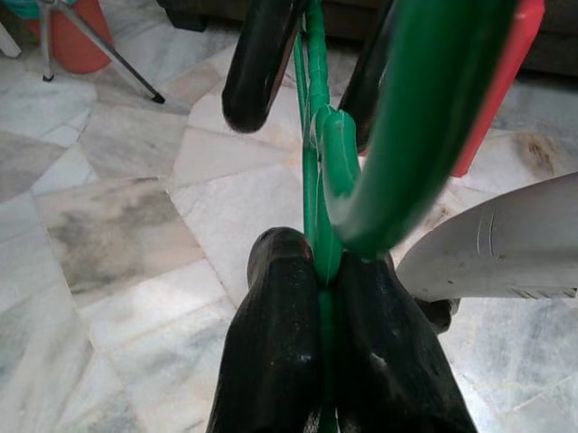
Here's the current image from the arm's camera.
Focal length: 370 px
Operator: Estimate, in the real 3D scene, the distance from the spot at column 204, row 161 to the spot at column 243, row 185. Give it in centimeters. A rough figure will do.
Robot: 14 cm
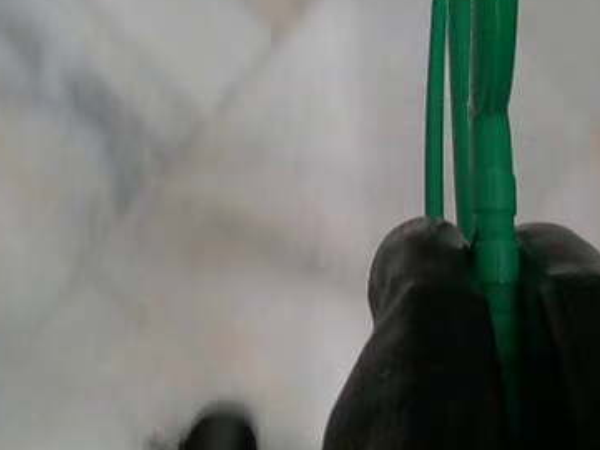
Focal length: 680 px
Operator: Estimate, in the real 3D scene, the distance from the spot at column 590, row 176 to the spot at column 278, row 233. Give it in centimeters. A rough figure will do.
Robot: 35 cm
